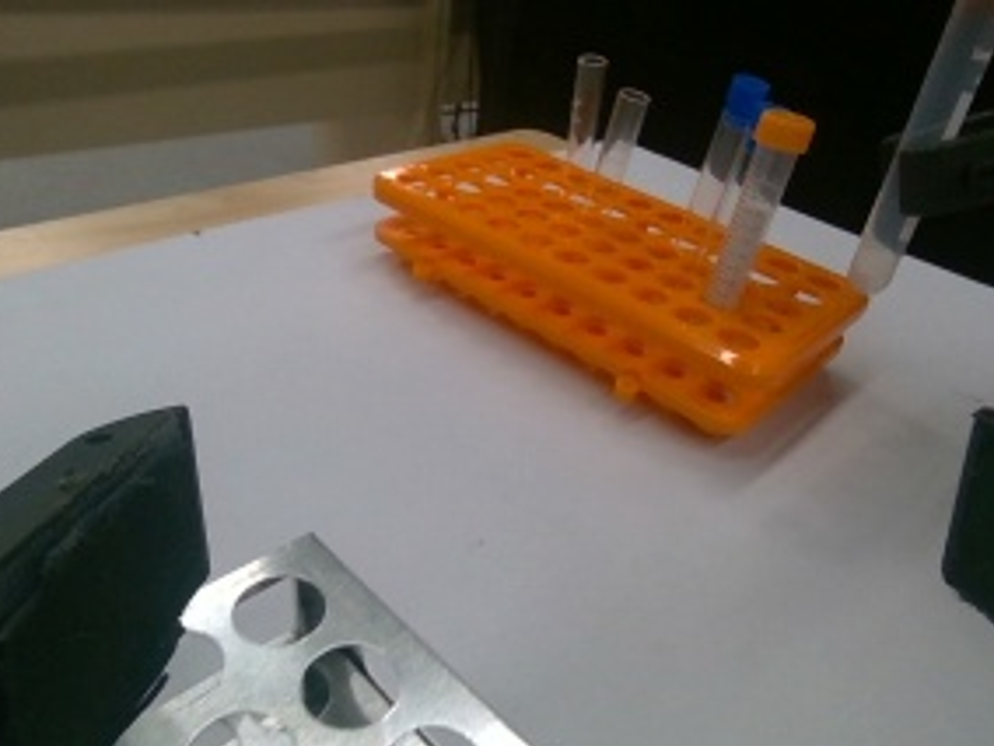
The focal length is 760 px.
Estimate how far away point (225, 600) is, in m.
0.16
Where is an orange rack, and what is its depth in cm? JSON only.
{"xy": [579, 257], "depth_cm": 37.0}
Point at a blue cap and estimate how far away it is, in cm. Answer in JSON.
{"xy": [747, 85], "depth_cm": 33.7}
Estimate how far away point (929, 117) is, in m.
0.26
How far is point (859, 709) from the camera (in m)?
0.24
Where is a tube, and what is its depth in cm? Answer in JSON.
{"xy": [785, 131], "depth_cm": 29.0}
